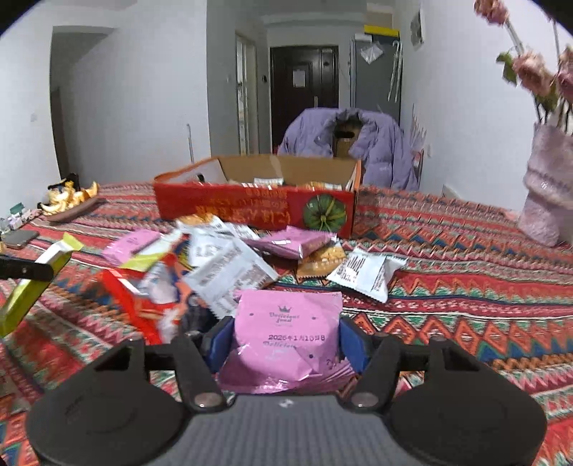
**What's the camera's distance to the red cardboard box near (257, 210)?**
around 365mm

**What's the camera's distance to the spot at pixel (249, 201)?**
around 361mm

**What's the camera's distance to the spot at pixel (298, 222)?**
around 359mm

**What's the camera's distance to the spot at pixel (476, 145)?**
around 850mm

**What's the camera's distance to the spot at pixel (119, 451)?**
around 33mm

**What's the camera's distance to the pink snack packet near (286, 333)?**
around 126mm

